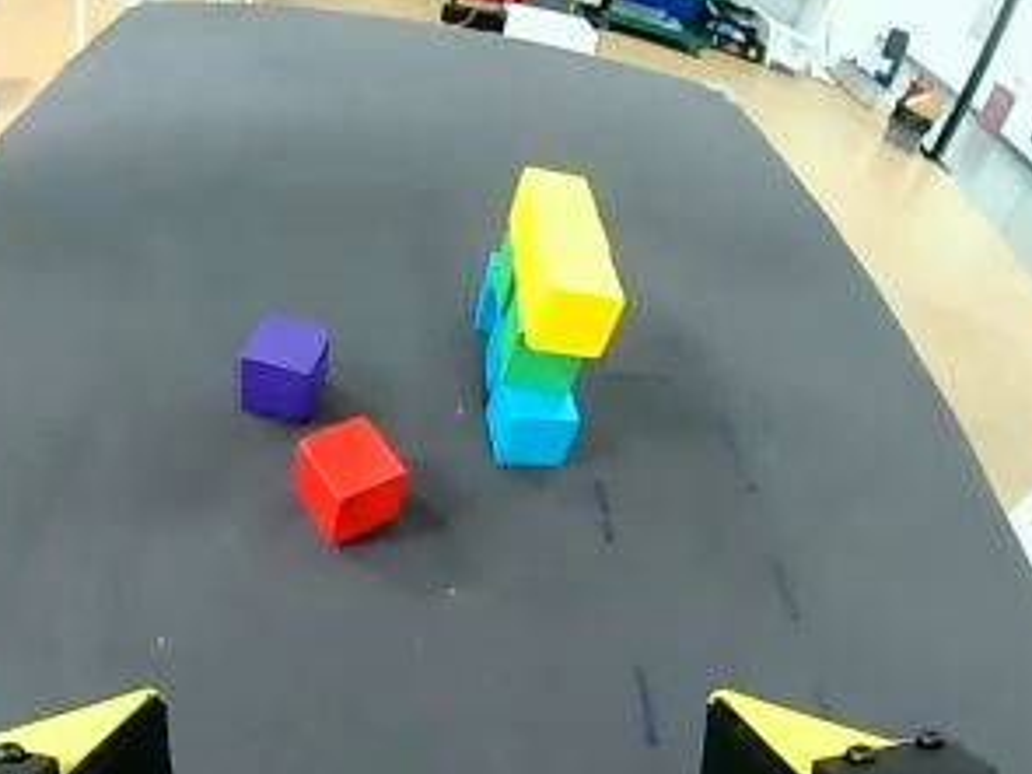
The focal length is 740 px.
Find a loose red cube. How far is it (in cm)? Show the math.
Pixel: (348, 478)
Edges: (319, 427), (381, 529)
Apparent size = √((381 − 319)² + (529 − 427)²) = 119 px
Actual size ≈ 4.4 cm
Depth = focal length × actual size ÷ apparent size = 740 × 4.4 ÷ 119 = 27.4 cm
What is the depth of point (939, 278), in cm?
243.7
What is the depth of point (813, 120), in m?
3.322
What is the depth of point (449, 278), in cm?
40.0
